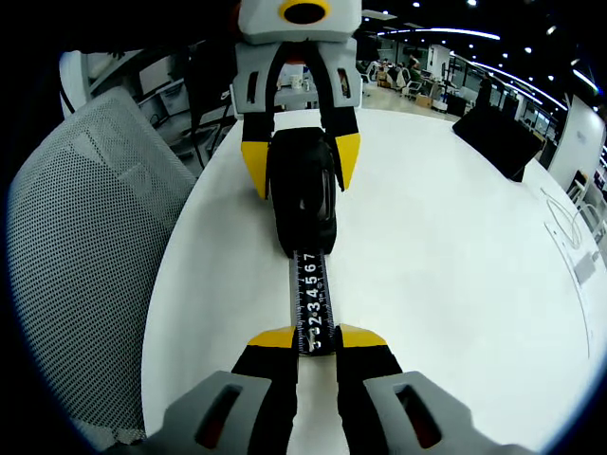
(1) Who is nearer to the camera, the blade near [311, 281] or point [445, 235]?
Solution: The blade near [311, 281]
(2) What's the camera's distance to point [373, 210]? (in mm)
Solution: 195 mm
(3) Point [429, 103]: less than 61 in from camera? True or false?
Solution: False
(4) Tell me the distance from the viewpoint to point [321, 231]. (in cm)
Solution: 14.0 cm
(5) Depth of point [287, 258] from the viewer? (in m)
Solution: 0.163 m
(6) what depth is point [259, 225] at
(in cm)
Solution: 18.9 cm
